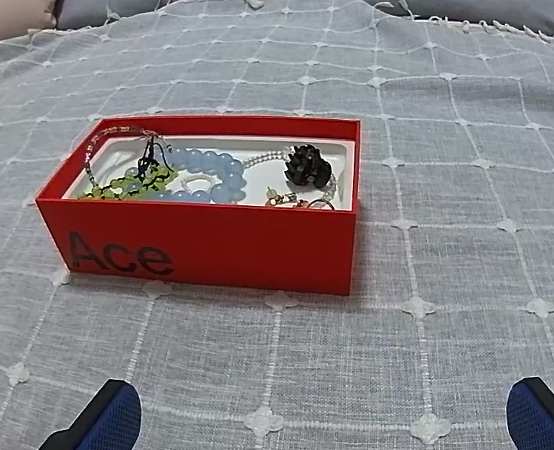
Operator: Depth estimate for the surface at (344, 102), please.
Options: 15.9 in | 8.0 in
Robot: 15.9 in
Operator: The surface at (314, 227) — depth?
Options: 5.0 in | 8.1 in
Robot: 8.1 in
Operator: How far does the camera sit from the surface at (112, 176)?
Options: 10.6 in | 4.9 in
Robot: 10.6 in
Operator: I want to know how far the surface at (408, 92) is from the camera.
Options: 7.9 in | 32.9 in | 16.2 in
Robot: 16.2 in
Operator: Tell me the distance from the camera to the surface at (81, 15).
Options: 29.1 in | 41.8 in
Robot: 29.1 in
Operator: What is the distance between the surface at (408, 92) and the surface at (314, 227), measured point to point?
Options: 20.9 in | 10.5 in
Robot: 10.5 in
